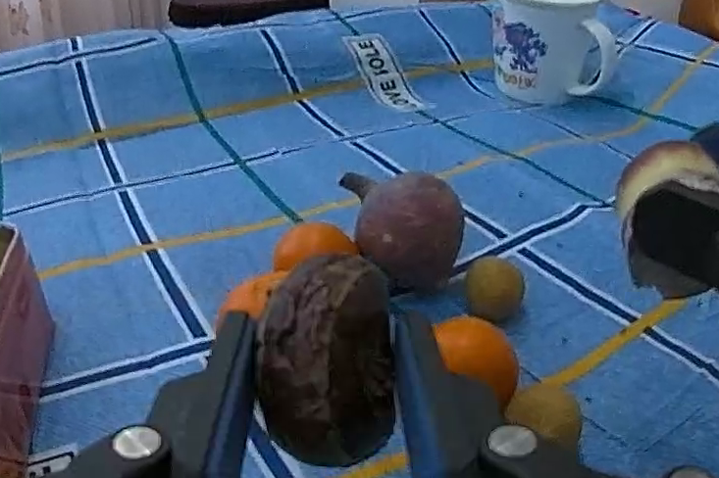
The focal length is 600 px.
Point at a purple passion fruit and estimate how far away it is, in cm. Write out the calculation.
Pixel: (409, 227)
Edge pixels: (402, 172), (404, 293)
Size in the image = √((404 - 402)² + (293 - 172)²) = 121 px
Actual size ≈ 5.1 cm
Depth = focal length × actual size / size in the image = 600 × 5.1 / 121 = 25.3 cm
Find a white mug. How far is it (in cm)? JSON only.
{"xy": [542, 37], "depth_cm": 44.5}
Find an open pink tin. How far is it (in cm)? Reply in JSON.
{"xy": [3, 340], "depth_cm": 17.5}
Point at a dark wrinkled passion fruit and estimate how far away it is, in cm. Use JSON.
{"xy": [328, 358], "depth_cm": 10.0}
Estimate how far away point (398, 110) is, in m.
0.467
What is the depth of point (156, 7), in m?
2.452
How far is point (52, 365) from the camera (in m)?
0.213
